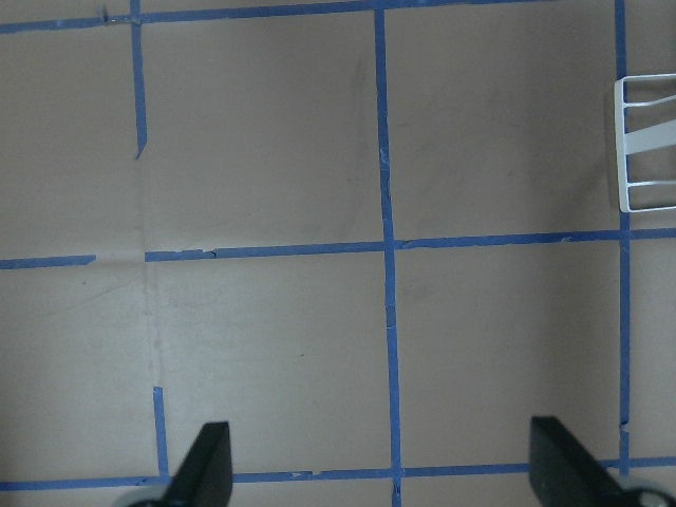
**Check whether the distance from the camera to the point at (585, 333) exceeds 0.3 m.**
yes

